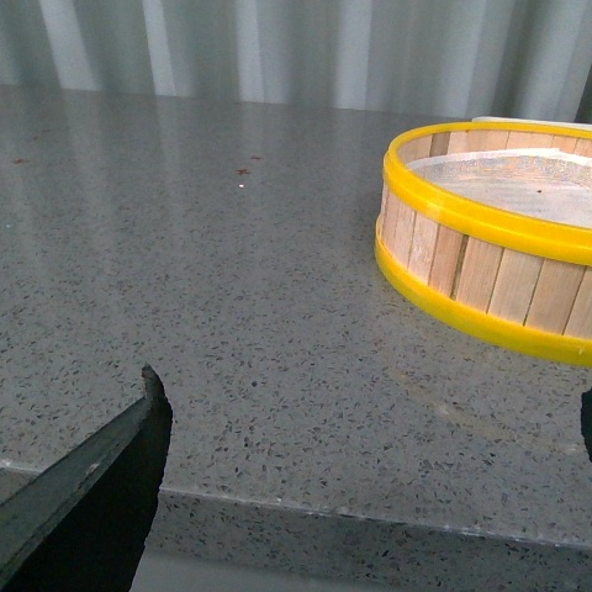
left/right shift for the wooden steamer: right 9.3cm
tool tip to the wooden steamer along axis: 11.6cm
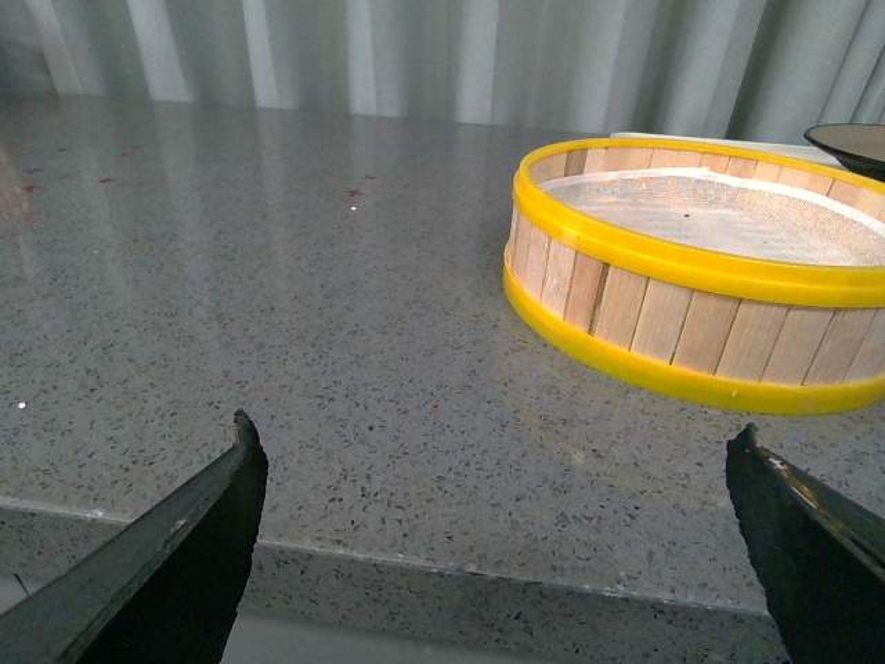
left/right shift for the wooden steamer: right 10.1cm
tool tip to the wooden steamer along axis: 11.5cm
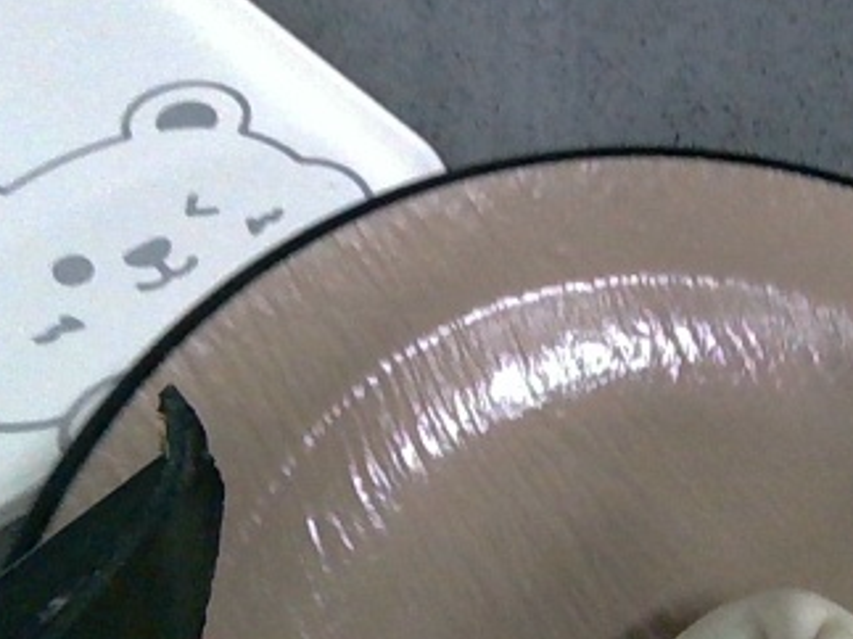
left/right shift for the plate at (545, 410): left 1.1cm
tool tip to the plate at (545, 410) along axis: 8.9cm
